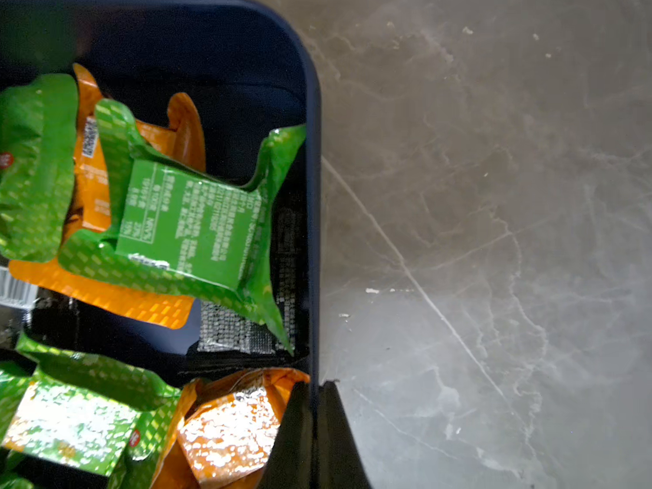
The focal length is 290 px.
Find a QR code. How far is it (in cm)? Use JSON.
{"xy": [89, 133], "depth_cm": 9.9}
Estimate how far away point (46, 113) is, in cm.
9.8
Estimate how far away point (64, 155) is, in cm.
9.8
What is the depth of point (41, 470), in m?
0.129
